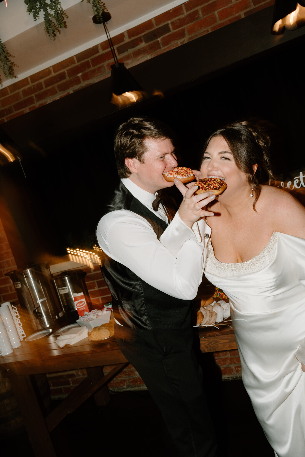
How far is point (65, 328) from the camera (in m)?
2.76
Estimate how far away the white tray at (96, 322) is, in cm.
258.8
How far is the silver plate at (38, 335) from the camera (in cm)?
279.3
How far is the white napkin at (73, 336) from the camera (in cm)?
249.4
